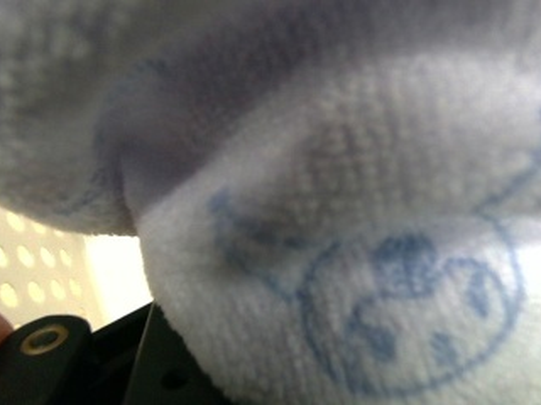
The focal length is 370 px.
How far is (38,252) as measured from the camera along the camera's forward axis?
0.523 feet

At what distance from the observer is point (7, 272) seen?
0.137 meters

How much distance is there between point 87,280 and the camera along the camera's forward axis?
191 millimetres

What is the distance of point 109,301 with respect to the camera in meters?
0.196

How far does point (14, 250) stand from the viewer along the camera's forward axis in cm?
14.5

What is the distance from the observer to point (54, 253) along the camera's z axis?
0.561 ft
